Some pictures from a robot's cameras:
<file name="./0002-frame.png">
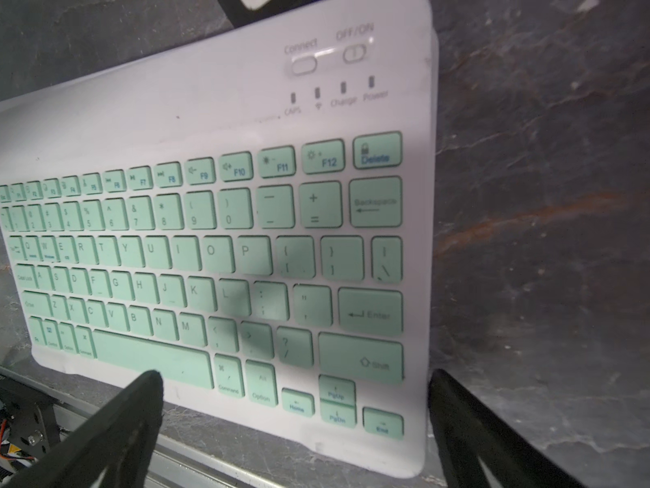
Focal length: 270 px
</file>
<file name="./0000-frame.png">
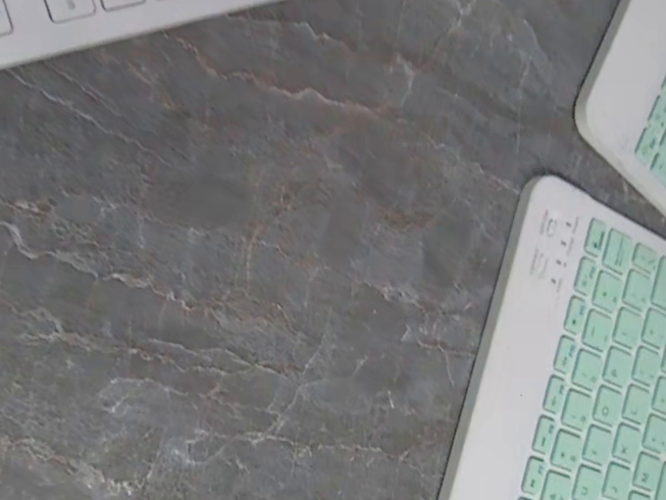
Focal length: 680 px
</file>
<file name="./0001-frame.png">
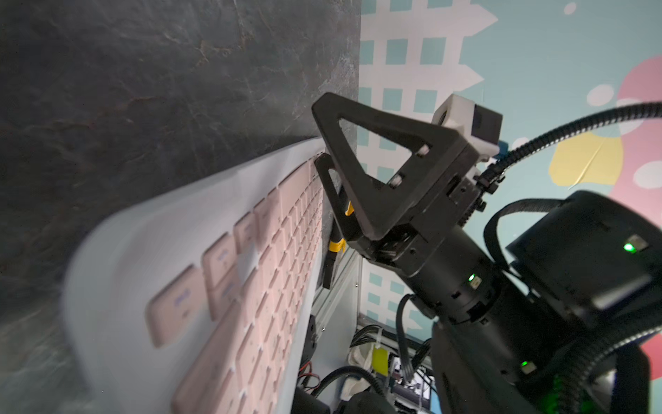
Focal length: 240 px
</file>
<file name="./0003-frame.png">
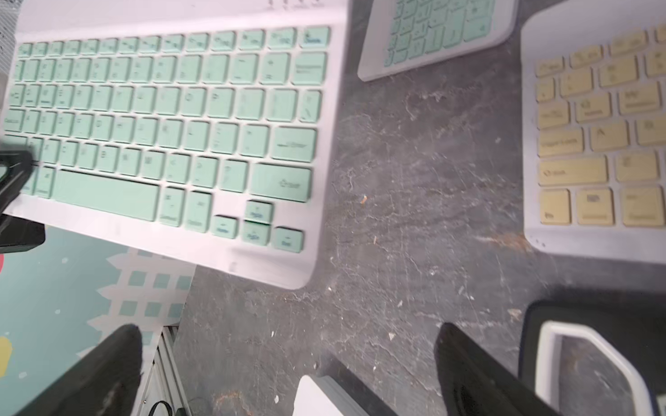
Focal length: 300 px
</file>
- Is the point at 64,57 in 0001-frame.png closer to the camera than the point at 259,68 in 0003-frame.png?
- Yes
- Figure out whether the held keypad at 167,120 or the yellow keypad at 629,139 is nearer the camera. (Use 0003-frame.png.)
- The held keypad
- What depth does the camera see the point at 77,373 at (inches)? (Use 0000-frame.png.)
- 8.3 inches
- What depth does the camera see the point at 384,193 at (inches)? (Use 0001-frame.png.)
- 4.9 inches
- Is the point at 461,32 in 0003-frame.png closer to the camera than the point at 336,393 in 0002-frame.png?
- No
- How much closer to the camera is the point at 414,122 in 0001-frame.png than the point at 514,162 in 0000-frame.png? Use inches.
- 6.7 inches
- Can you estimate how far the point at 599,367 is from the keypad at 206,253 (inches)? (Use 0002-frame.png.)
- 6.1 inches
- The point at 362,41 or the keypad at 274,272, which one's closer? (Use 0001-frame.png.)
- The keypad at 274,272
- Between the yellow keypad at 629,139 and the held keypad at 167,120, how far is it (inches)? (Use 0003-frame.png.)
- 9.9 inches
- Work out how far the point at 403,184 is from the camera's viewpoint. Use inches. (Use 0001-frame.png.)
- 4.8 inches
